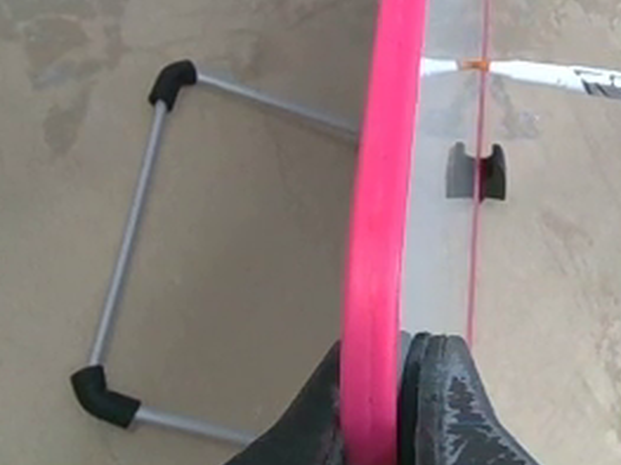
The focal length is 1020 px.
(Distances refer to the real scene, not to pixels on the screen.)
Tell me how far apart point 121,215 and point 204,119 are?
0.06m

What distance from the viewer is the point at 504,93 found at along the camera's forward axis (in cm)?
55.1

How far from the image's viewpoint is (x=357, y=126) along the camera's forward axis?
48.3 centimetres

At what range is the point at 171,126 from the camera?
17.10 inches

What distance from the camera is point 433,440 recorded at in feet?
0.33

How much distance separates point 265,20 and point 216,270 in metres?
0.14

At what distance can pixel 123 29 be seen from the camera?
0.44 meters

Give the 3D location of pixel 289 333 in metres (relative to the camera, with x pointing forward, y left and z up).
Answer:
(0.417, 0.007, -0.041)

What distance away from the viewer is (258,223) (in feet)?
1.42

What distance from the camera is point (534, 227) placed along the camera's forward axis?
1.691 ft

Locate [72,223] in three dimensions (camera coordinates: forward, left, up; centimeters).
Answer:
(39.4, 8.7, 0.4)

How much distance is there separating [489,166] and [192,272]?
18.1cm

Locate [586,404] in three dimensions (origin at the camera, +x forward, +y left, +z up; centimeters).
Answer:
(48.0, -13.4, -8.3)

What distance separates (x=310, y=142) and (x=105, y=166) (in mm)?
98

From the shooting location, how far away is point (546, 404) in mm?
468

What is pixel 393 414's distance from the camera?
0.363 ft
